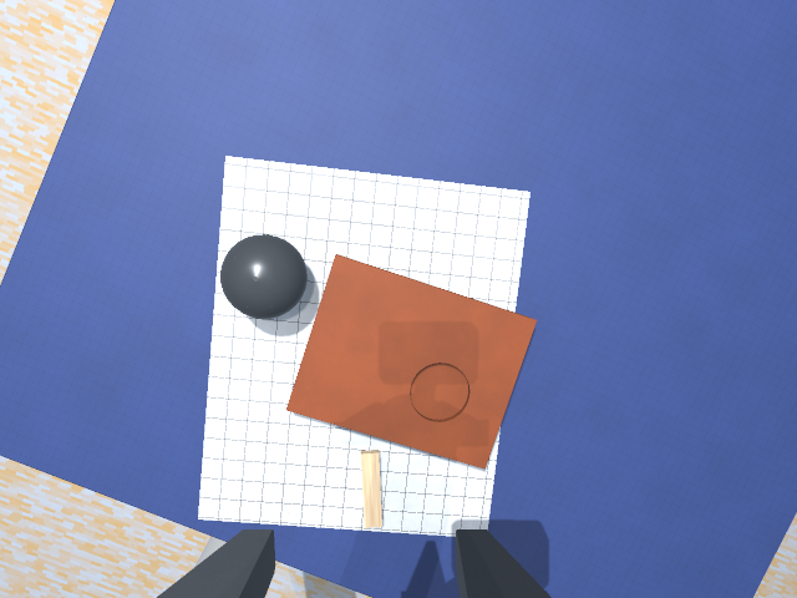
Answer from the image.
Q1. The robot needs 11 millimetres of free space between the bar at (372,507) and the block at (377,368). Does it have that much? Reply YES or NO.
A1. YES.

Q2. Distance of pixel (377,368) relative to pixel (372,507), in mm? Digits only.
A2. 130

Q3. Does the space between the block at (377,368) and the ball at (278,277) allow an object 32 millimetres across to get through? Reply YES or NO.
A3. NO.

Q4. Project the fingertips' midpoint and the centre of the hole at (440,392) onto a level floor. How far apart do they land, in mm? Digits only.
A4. 86

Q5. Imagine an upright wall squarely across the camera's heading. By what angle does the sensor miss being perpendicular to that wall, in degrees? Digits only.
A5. 6

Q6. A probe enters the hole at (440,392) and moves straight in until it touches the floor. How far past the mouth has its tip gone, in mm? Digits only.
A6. 7

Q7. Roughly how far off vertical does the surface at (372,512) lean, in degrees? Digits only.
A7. 90

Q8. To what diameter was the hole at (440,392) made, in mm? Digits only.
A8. 52

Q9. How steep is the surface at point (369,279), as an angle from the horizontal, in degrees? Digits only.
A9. 0

